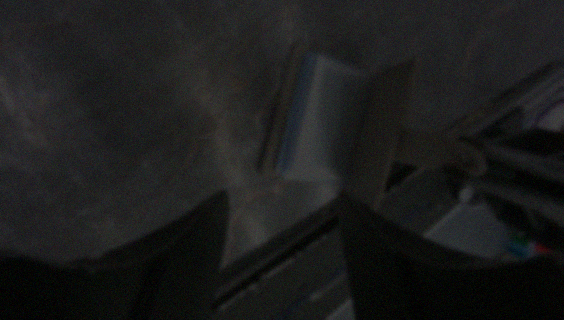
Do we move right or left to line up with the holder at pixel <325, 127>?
right
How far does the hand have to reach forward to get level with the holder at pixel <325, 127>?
9.0 cm
